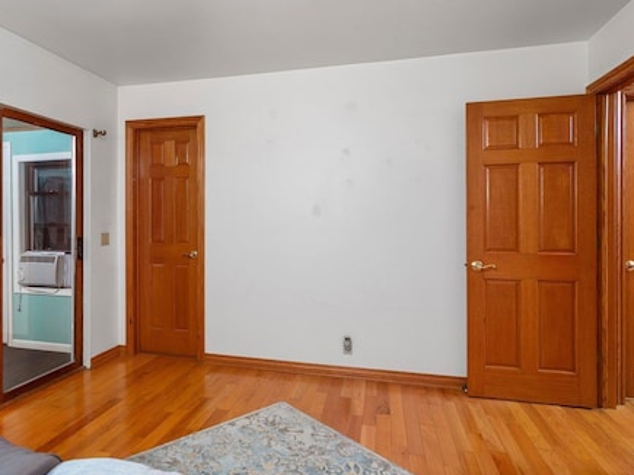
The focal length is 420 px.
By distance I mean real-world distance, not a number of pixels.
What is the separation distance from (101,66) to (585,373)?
4376 millimetres

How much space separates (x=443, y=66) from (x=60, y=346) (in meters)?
3.90

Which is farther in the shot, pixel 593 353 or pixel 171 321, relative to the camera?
pixel 171 321

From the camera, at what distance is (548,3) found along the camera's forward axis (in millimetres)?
2620

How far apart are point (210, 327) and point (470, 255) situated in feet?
7.47

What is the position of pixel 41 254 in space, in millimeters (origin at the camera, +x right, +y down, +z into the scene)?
(-2222, 136, 3176)

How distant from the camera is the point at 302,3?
2474mm

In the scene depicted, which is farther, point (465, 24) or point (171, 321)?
point (171, 321)

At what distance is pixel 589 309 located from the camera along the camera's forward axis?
10.1 ft

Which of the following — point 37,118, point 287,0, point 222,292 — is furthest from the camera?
point 222,292

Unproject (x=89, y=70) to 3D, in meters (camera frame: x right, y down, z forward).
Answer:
(-1.98, -1.45, 3.43)

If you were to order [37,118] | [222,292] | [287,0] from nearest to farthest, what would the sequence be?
[287,0] < [37,118] < [222,292]

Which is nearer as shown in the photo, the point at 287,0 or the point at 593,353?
the point at 287,0

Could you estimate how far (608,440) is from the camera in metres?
2.64

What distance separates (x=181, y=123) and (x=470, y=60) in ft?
8.18

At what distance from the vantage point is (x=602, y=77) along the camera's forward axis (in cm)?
292

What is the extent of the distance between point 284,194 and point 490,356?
2.02 m

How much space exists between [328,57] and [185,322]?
105 inches

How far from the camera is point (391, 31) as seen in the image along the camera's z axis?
9.49ft

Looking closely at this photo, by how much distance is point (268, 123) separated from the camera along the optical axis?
360 centimetres

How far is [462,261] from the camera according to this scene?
3.36 m

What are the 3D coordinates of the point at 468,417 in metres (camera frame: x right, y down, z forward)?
(0.99, 1.19, 2.89)

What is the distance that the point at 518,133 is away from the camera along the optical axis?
10.2 feet
